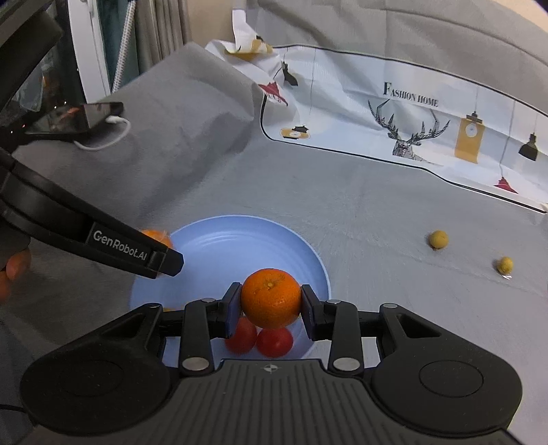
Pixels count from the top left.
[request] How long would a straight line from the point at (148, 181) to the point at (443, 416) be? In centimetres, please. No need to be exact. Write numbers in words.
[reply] thirty-three centimetres
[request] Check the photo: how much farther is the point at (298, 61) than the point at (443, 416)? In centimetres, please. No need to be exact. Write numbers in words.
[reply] forty-four centimetres
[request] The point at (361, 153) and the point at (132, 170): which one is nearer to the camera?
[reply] the point at (132, 170)
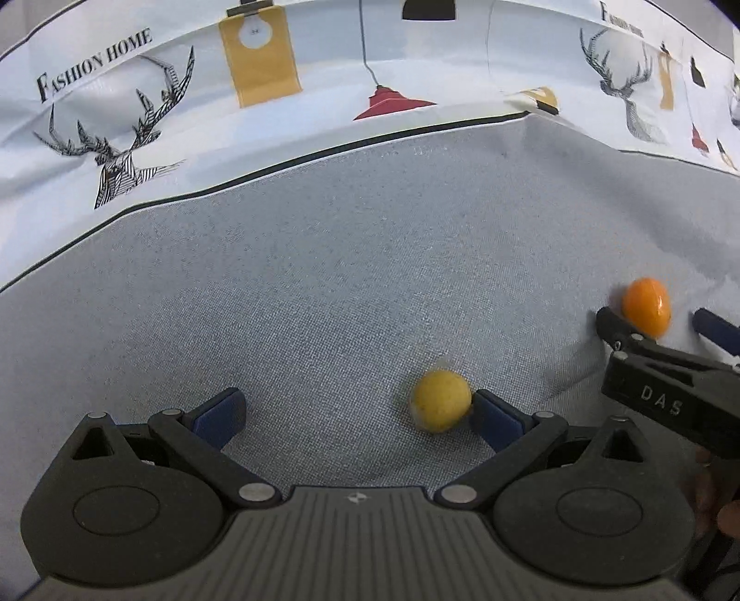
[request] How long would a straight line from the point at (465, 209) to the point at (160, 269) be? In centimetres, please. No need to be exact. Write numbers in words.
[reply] nineteen centimetres
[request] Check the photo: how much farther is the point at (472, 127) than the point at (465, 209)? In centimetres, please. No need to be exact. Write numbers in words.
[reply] three centimetres
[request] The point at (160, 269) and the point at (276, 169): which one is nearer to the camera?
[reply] the point at (160, 269)
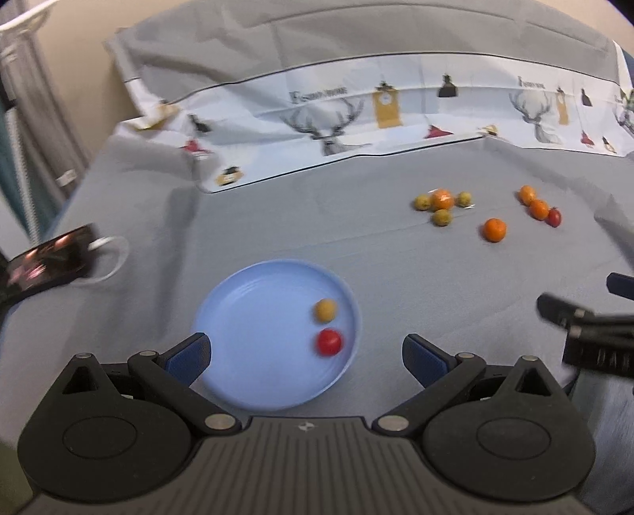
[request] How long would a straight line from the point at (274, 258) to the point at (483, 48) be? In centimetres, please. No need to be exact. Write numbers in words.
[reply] seventy-one centimetres
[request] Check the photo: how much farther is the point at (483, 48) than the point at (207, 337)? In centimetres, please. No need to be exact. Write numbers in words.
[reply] thirty-five centimetres
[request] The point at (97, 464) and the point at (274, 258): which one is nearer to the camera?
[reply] the point at (97, 464)
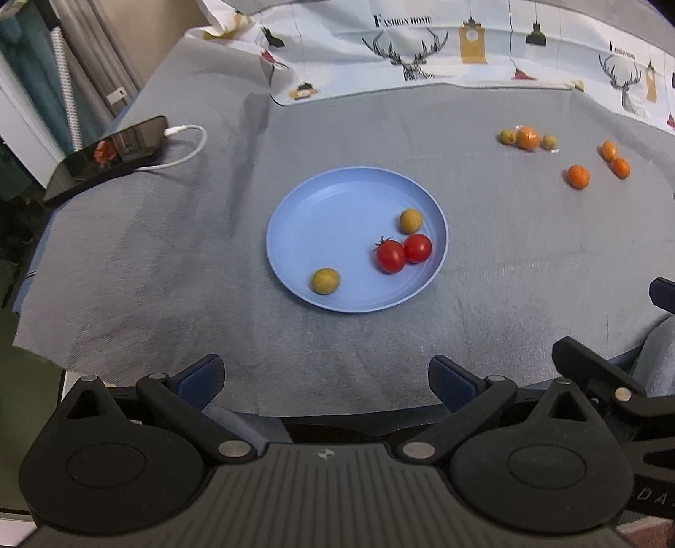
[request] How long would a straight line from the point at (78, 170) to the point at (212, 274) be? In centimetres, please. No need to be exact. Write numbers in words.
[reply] twenty centimetres
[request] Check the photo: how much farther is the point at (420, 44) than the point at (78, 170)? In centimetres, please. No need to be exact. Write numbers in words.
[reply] twenty-six centimetres
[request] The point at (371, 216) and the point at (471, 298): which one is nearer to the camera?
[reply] the point at (471, 298)
